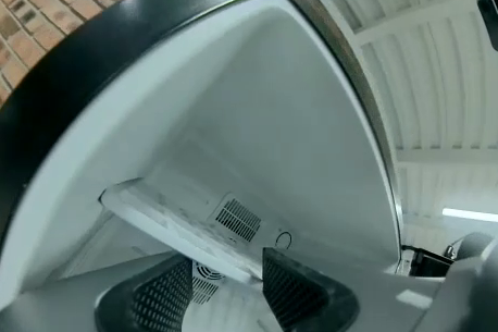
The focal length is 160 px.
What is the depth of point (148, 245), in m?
0.221
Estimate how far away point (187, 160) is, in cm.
24.4
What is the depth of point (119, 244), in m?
0.205
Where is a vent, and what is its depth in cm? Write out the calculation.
Pixel: (235, 217)
Edges: (232, 230), (247, 208)
Size in pixels = sqrt((247 - 232)^2 + (230 - 208)^2) = 27 px
Real size: about 4.8 cm
Depth = focal length * real size / size in pixels = 160 * 4.8 / 27 = 28.4 cm
